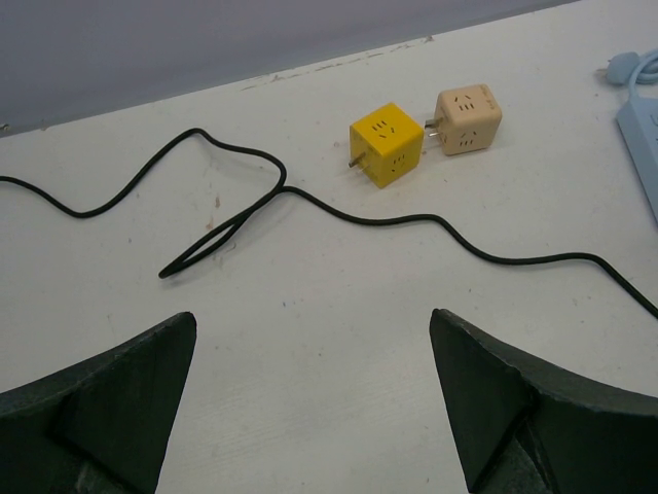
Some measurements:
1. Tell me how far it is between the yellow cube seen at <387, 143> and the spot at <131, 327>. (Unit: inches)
12.8 in.
